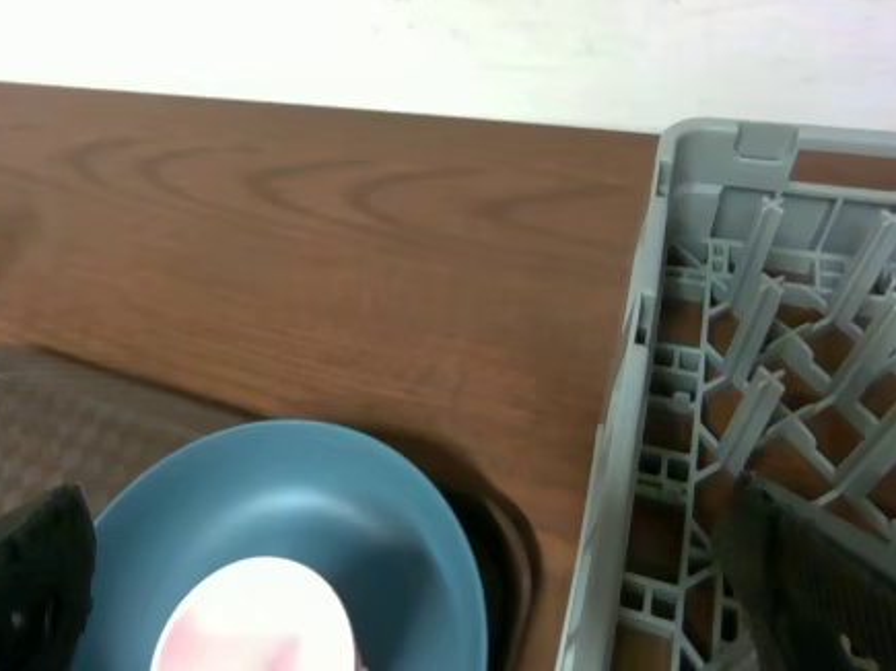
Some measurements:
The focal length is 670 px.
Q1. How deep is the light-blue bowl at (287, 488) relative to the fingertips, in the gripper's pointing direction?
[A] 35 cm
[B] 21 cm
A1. B

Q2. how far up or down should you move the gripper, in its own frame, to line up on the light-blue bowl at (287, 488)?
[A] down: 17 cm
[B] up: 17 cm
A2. A

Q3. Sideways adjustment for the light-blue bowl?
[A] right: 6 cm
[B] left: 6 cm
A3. B

